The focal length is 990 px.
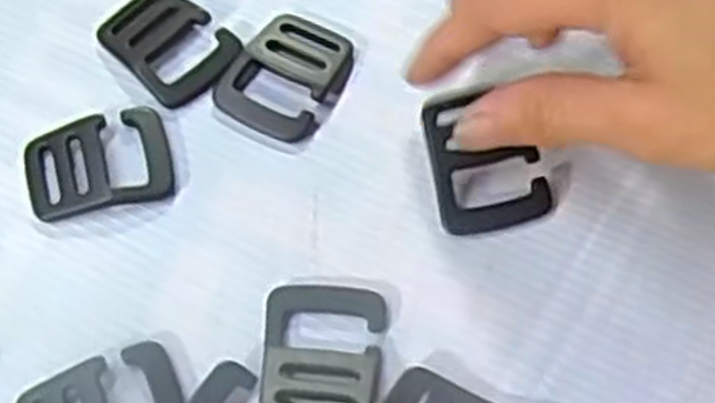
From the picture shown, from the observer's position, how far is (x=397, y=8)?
1.078ft

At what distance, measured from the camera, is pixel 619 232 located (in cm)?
29.0

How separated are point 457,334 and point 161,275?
0.086 m

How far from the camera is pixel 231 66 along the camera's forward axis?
314mm

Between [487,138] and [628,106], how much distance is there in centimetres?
4.5

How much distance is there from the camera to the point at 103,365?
0.265m

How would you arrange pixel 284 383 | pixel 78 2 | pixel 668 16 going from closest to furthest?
pixel 668 16, pixel 284 383, pixel 78 2

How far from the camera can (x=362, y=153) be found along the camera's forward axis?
30.3cm

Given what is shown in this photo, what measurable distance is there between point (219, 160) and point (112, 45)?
2.18 inches

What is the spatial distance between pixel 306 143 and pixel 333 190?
1.8cm

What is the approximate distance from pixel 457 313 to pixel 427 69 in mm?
71

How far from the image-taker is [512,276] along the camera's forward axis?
28.4 centimetres

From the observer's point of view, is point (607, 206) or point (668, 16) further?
point (607, 206)

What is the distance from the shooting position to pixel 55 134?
11.84 inches

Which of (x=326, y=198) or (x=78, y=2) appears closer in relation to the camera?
(x=326, y=198)

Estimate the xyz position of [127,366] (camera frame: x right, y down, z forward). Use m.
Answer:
(-0.063, 0.045, 0.269)

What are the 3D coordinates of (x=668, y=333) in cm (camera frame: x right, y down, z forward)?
(8.6, 3.6, 27.6)

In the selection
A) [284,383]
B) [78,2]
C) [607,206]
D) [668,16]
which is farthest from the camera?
[78,2]

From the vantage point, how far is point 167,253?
0.287 metres

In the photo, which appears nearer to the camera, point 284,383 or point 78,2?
point 284,383

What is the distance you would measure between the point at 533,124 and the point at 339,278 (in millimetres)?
69

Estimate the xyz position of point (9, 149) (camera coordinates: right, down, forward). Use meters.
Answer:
(-0.106, -0.016, 0.302)

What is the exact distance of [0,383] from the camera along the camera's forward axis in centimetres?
26.8
